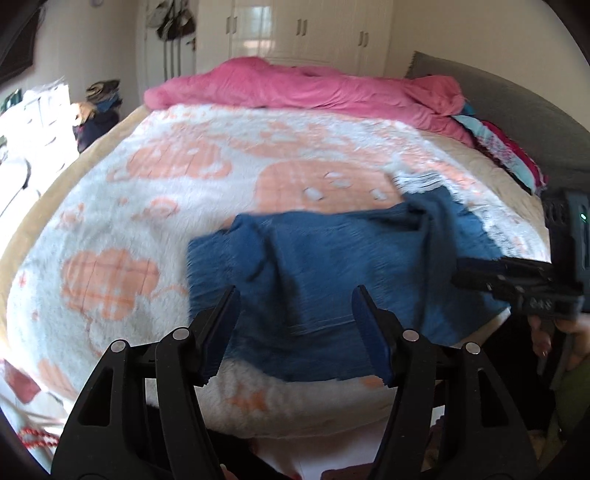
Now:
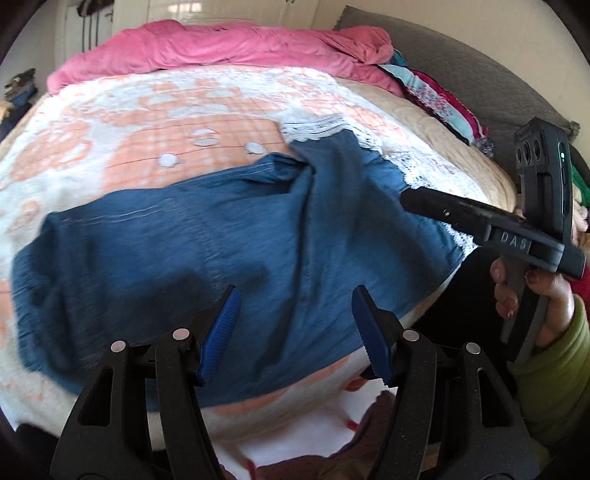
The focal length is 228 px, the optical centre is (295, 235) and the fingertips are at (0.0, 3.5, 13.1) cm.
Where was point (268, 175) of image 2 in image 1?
[402, 217]
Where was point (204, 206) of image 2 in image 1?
[372, 233]
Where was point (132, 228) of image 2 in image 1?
[318, 240]
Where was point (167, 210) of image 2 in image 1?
[346, 232]
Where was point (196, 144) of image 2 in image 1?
[333, 184]
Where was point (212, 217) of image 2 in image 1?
[379, 241]
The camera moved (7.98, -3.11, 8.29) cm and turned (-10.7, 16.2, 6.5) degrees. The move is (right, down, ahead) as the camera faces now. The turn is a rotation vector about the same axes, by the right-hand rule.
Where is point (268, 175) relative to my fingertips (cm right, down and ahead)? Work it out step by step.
Same point in image 1: (402, 217)
Lens distortion: too large to triangulate
Estimated depth ~ 20.7 cm
Right of the camera ~ -2.5 cm
Down from the camera ~ -5.6 cm
From the fingertips = (right, down, depth) - fingertips = (-2.5, -5.6, 20.7) - (0.0, 3.5, 13.1) = (-2.5, -9.1, 7.6) cm
Between the fingers? no
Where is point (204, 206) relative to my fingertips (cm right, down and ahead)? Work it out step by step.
Same point in image 1: (372, 233)
Lens distortion: too large to triangulate
Estimated depth ~ 16.3 cm
Right of the camera ~ -6.9 cm
Down from the camera ~ -2.2 cm
From the fingertips = (right, down, depth) - fingertips = (-6.9, -2.2, 16.3) - (0.0, 3.5, 13.1) = (-6.9, -5.7, 3.2) cm
Between the fingers? no
